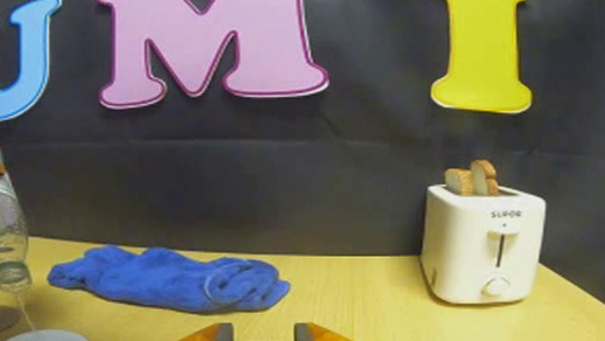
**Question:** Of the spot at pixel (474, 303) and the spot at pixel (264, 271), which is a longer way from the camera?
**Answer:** The spot at pixel (264, 271)

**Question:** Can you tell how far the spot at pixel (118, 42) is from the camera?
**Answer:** 19.2 inches

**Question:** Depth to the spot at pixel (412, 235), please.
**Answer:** 22.7 inches

